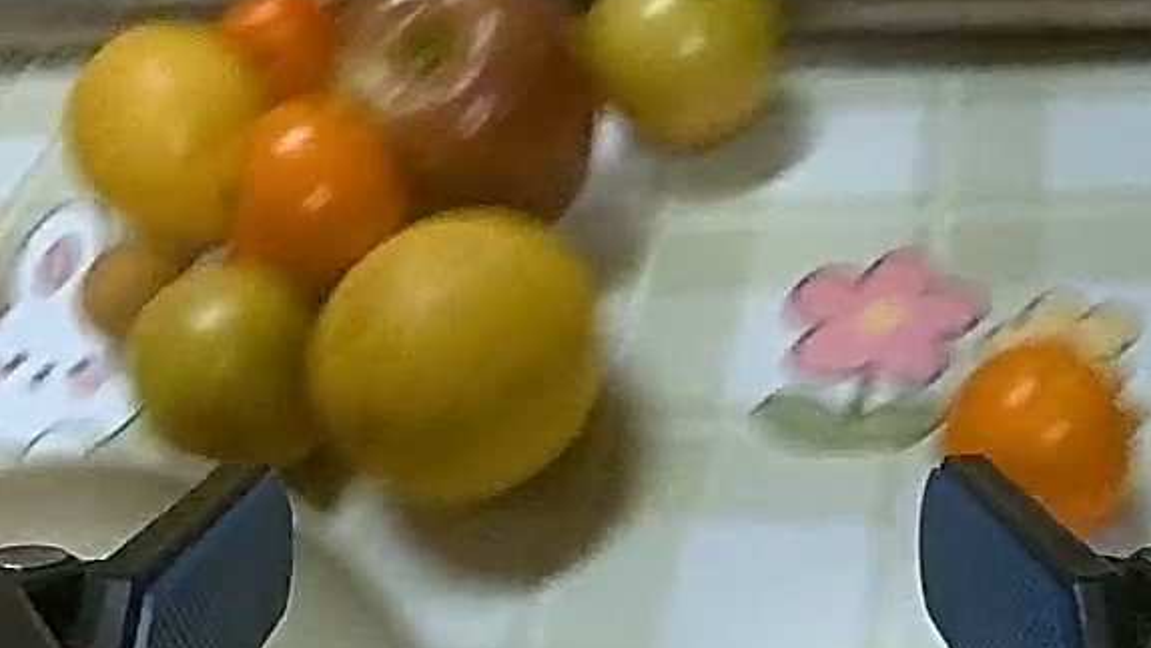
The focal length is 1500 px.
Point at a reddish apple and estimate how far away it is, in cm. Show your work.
Pixel: (468, 81)
Edges: (334, 86), (603, 99)
Span in pixels = √((603 − 334)² + (99 − 86)²) = 269 px
True span ≈ 6.1 cm
Depth = focal length × true span ÷ span in pixels = 1500 × 6.1 ÷ 269 = 34.0 cm
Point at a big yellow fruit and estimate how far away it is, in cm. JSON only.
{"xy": [454, 358], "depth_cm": 27.2}
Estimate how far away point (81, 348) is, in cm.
36.6
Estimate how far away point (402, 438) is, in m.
0.273
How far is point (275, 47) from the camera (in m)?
0.399
